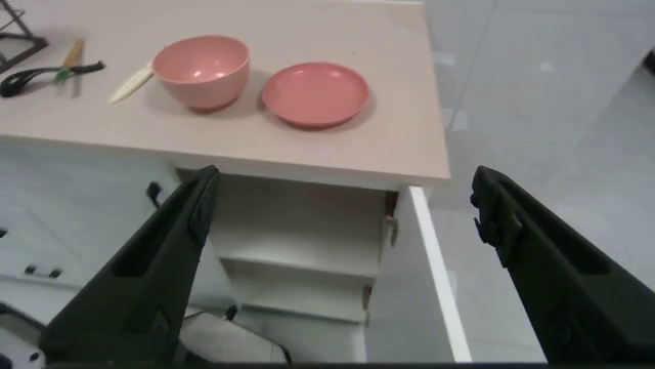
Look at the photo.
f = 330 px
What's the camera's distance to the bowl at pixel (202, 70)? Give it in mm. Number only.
551

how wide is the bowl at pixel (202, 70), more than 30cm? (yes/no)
no

